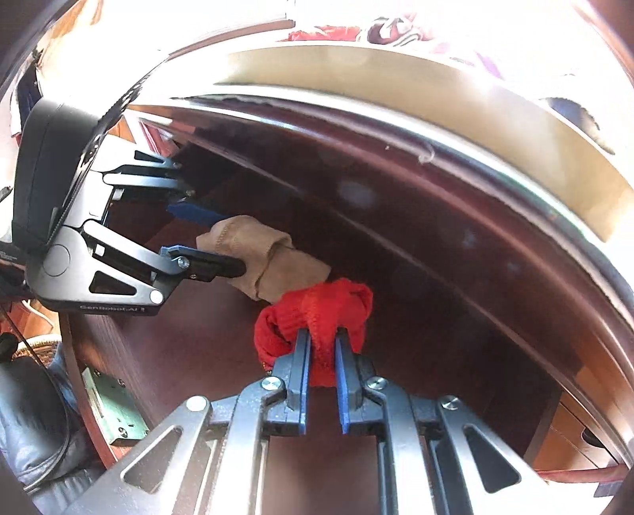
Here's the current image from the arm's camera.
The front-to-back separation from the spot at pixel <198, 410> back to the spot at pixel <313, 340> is 5.1 centimeters.
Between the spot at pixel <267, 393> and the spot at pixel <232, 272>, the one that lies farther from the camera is the spot at pixel <232, 272>.
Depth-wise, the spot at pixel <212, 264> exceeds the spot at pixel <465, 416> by 9.7 centimeters.
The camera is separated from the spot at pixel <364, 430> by 6.4 centimeters.
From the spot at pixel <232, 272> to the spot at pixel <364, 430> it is 13.2 centimeters.
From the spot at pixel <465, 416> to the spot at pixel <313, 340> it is 7.6 centimeters.
